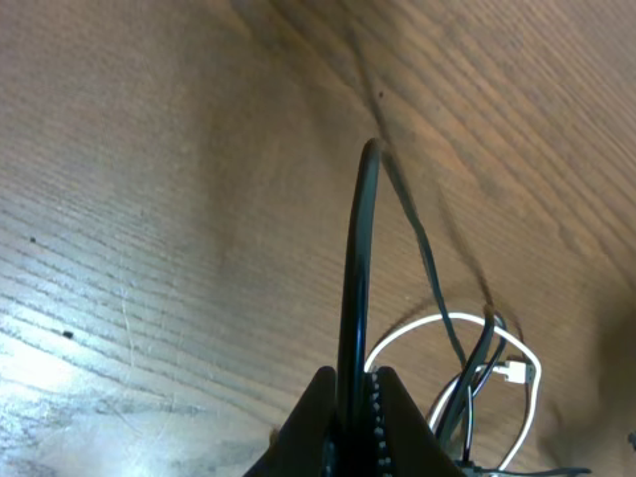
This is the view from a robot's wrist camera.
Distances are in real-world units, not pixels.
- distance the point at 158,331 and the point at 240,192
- 3 inches.
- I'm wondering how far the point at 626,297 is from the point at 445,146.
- 8 inches.
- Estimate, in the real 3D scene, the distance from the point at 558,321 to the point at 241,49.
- 11 inches.
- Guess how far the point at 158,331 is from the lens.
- 9 inches.
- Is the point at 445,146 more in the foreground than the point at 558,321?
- Yes.
